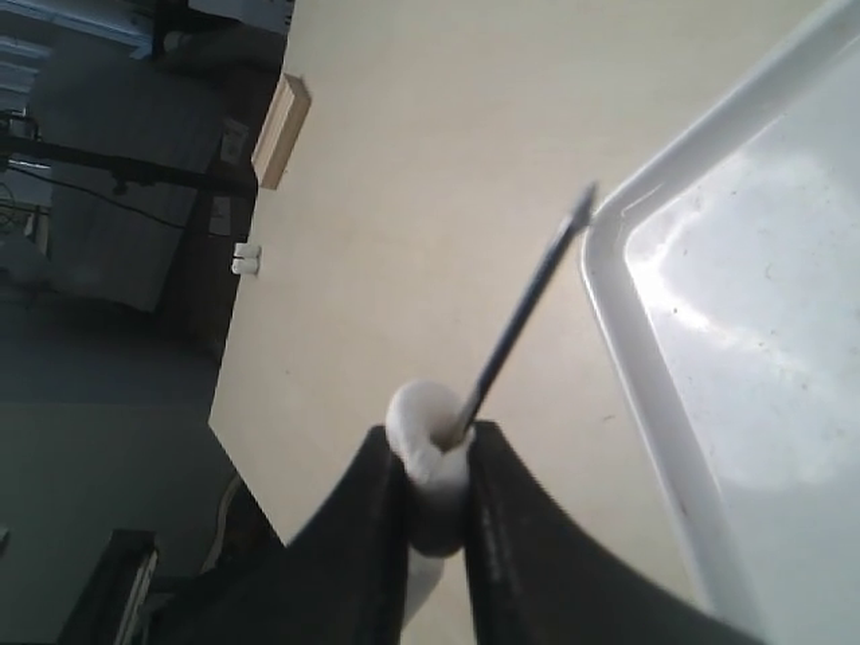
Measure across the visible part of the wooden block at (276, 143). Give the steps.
Physical size ≈ 12.2 cm
Opposite edges: (261, 187), (299, 78)
Size in pixels = √((299 − 261)² + (187 − 78)²) = 115 px
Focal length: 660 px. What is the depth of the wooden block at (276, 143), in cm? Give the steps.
Depth = focal length × physical size / size in pixels = 660 × 12.2 / 115 = 70.0 cm
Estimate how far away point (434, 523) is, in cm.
10.2
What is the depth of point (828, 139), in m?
0.233
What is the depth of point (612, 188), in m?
0.316
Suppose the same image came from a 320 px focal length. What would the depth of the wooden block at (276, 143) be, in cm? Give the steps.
Depth = focal length × physical size / size in pixels = 320 × 12.2 / 115 = 33.9 cm
